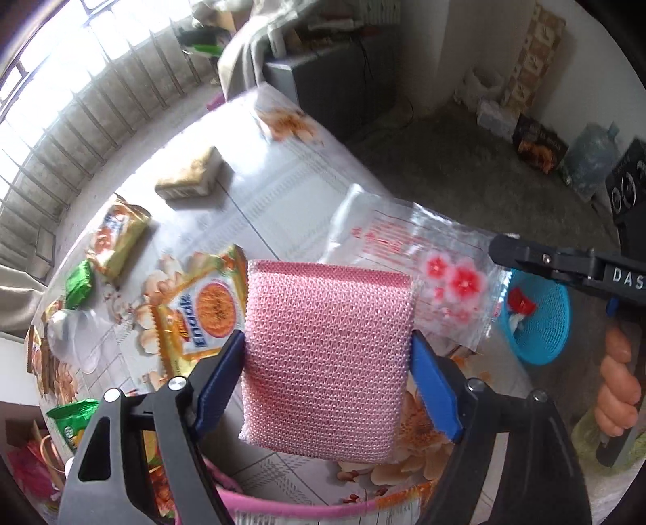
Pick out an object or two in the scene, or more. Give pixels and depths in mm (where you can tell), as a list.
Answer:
- floral-print table [283,194]: 218 mm
- pink mesh scouring sponge [327,355]

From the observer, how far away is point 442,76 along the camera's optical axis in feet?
2.403

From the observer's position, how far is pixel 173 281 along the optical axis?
202 millimetres

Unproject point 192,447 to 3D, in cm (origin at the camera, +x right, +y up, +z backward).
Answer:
(-3.1, -4.2, -4.3)

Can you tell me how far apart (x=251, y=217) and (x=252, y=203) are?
0.050 feet

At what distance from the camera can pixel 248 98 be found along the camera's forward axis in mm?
288

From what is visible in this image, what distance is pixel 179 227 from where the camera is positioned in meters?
0.221

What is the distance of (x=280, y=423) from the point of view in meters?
0.086

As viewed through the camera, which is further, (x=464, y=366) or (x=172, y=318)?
(x=172, y=318)

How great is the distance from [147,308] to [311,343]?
0.649 ft

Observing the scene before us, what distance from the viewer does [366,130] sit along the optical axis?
0.856 m

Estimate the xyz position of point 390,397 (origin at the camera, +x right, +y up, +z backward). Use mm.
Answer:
(27, -49, -86)

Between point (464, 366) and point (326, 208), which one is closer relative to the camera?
point (464, 366)

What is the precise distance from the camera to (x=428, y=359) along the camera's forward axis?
0.258 feet

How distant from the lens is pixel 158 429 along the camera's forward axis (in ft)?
0.146

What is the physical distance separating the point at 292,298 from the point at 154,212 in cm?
24.1

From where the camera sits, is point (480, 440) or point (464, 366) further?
point (464, 366)

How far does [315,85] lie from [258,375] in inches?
27.63
